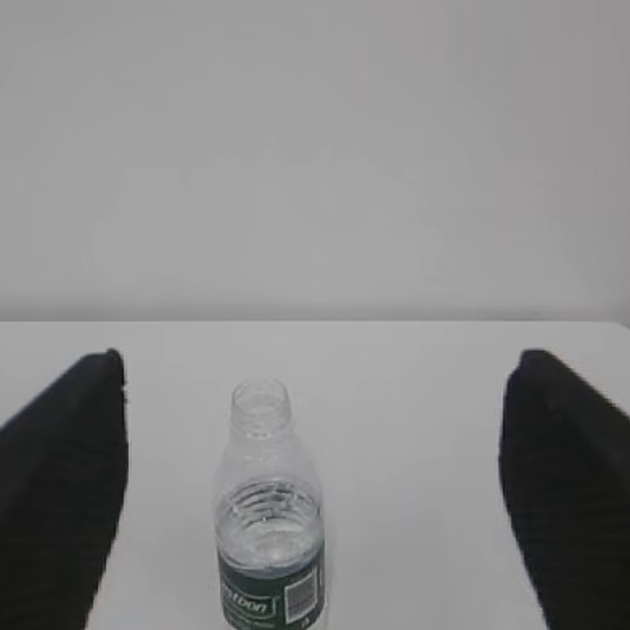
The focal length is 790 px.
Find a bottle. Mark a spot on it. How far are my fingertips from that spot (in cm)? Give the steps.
Where the fingertips would meet: pixel (307, 380), depth ≈ 12.1 cm
Bottle: pixel (267, 518), depth ≈ 41.6 cm
Forward = object depth - fingertip depth = 41.6 - 12.1 = 29.5 cm
Right of the fingertips ≈ -2.4 cm
Down from the fingertips ≈ 13.4 cm
Distance = sqrt(forward^2 + right^2 + down^2) = sqrt(29.5^2 + (-2.4)^2 + 13.4^2) = 32.5 cm
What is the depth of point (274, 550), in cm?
40.8
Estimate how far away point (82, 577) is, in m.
0.10
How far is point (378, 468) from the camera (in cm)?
57.1
